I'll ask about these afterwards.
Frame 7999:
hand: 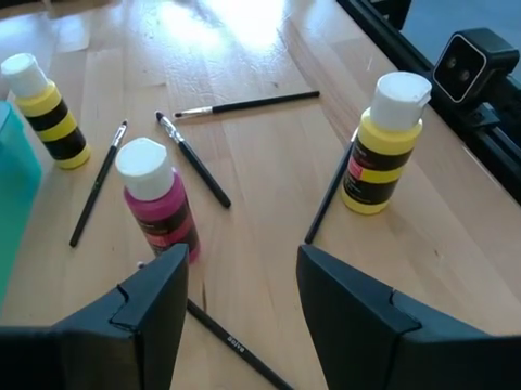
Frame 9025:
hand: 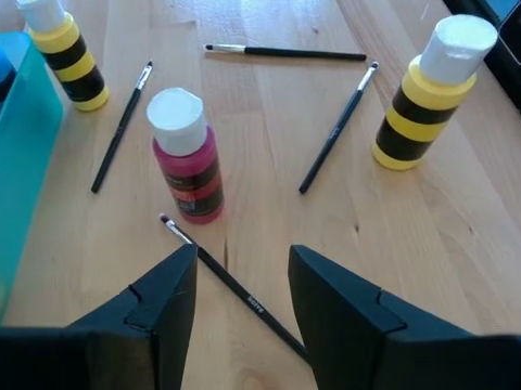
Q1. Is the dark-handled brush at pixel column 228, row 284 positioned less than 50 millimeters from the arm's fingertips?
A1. no

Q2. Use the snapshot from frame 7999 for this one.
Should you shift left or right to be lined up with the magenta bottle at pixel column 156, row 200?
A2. left

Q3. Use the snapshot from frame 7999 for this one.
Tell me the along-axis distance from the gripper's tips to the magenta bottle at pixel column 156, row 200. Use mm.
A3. 80 millimeters

